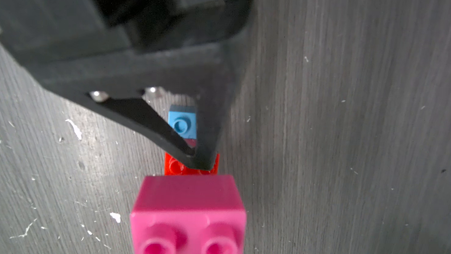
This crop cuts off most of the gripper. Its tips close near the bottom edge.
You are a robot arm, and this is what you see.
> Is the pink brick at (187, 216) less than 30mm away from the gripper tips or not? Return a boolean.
False
